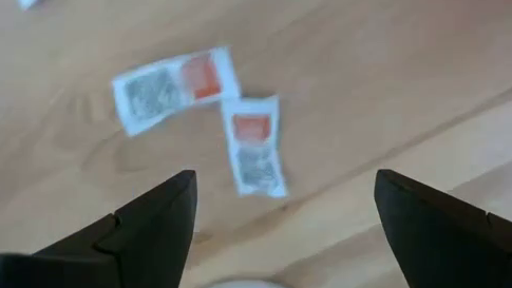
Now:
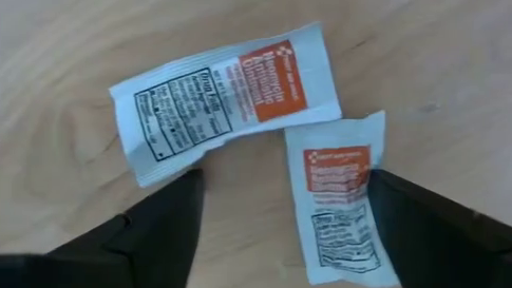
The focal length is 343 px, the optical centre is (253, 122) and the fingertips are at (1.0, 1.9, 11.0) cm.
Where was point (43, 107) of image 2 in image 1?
[72, 92]
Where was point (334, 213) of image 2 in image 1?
[250, 152]
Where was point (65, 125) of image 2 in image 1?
[85, 102]
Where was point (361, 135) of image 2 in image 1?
[264, 107]
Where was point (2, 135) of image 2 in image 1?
[46, 109]
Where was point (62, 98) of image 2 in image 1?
[83, 88]
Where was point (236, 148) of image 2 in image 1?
[185, 113]
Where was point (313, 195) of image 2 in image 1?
[238, 141]
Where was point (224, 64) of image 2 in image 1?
[174, 68]
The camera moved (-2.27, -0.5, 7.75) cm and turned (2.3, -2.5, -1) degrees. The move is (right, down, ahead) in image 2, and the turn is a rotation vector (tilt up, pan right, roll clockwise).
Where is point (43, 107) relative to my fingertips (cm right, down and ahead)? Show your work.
Same point in image 1: (72, 92)
Lens distortion: small
Corrected for the turn = (72, 92) rotated by (-2.3, 2.5, 1) degrees = (92, 103)
Parallax in x = 92 - 43 = 49 px
Pixels from centre = 92 - 253 = -161 px
Depth = (focal length × move right - pixels from centre × move ahead) / parallax = (343 × (-2.27) - (-161) × 7.75) / 49 = (-778.61 - (-1247.75)) / 49 = 469.14 / 49 = 9.6 cm
Right of the camera = (x - centre x) × depth / focal length = (43 - 253) × 9.6 / 343 = -5.9 cm
Down from the camera = (y - centre y) × depth / focal length = (107 - 122) × 9.6 / 343 = -0.4 cm
Offset = (right, down, depth) - fingertips = (-5.9, -0.4, 9.6) - (1.0, 1.9, 11.0) = (-6.9, -2.3, -1.4) cm
Would closing now pinch that exact spot? no
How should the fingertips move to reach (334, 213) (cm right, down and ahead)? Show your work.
Same point in image 1: (250, 152)
Lens distortion: small
Corrected for the turn = (250, 152) rotated by (-2.3, 2.5, 1) degrees = (264, 166)
Parallax in x = 264 - 334 = -70 px
Pixels from centre = 264 - 253 = 11 px
Depth = (focal length × move right - pixels from centre × move ahead) / parallax = (343 × (-2.27) - 11 × 7.75) / (-70) = (-778.61 - 85.25) / (-70) = -863.86 / (-70) = 12.3 cm
Right of the camera = (x - centre x) × depth / focal length = (334 - 253) × 12.3 / 343 = 2.9 cm
Down from the camera = (y - centre y) × depth / focal length = (213 - 122) × 12.3 / 343 = 3.3 cm
Offset = (right, down, depth) - fingertips = (2.9, 3.3, 12.3) - (1.0, 1.9, 11.0) = (1.9, 1.4, 1.3) cm
Would closing now pinch that exact spot? maybe
